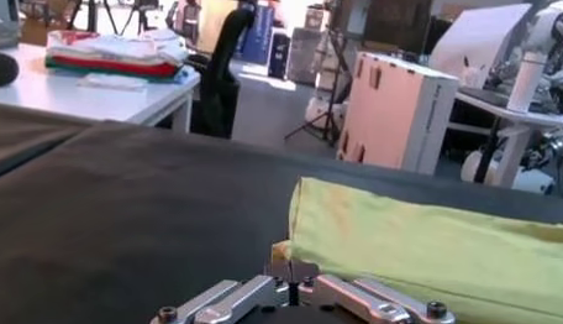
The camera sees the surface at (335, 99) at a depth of 409.2 centimeters.
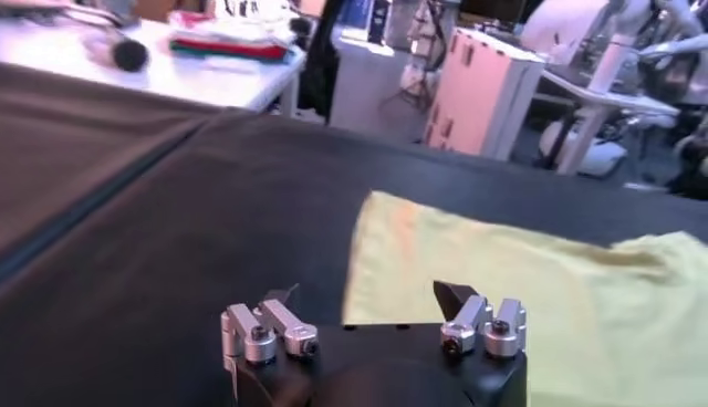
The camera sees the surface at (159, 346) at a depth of 25.3 centimeters.
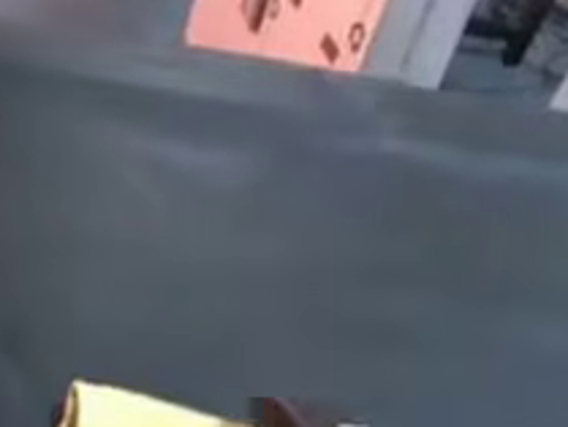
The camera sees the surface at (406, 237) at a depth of 33.7 centimeters.
